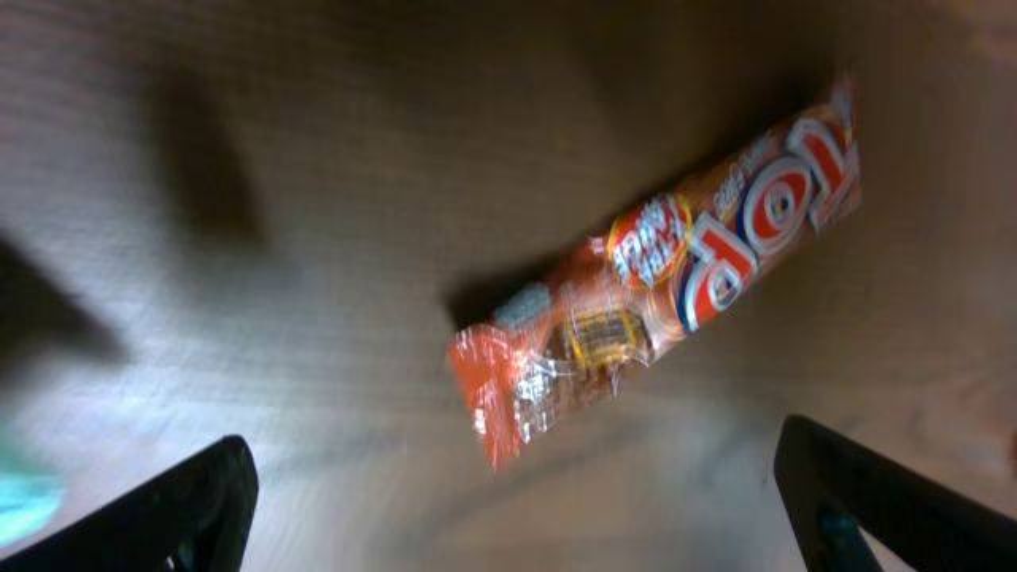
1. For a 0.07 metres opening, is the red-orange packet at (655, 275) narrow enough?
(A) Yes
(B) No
A
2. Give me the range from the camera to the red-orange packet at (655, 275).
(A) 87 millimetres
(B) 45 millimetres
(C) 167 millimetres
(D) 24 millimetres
C
